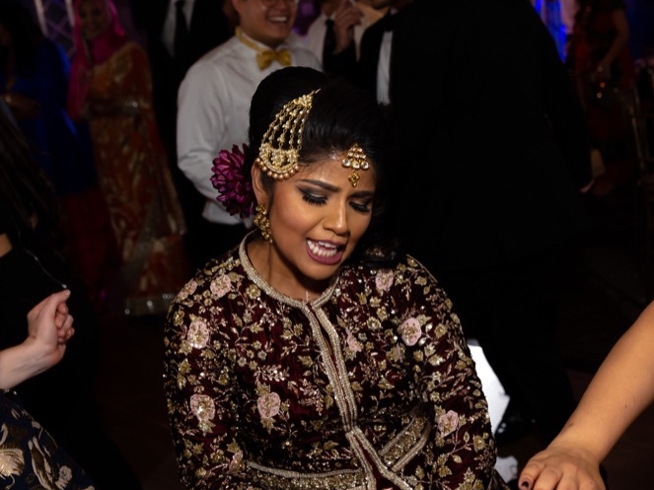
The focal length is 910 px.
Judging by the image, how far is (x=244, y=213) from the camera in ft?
6.12

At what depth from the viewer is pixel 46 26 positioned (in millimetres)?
9985

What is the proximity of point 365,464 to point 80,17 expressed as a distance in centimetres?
417

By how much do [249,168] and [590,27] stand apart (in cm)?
611

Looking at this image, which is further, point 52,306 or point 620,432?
point 52,306

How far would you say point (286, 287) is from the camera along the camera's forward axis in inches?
67.1

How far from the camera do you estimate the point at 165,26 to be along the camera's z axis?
5.01m

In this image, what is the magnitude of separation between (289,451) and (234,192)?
0.52 m

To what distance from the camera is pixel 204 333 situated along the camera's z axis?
166 cm

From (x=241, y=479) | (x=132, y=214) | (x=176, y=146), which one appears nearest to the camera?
(x=241, y=479)

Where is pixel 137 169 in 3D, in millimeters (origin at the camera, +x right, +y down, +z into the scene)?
(-1060, -421, 5365)

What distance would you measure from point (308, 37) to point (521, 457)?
3.30 meters

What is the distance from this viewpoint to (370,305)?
1.68 meters

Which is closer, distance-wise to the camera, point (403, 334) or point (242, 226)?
point (403, 334)

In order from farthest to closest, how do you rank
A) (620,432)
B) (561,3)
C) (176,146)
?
(561,3) → (176,146) → (620,432)

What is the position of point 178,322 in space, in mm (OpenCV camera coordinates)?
(-264, 142, 1673)

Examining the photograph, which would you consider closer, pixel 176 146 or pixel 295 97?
pixel 295 97

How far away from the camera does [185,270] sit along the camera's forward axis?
216 inches

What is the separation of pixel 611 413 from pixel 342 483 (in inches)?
23.7

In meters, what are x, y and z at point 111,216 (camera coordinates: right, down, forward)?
(-1.23, -0.16, 5.46)

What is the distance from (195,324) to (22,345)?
0.36m

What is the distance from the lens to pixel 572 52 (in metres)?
7.63

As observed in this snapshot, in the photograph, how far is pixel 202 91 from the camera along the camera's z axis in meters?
3.73
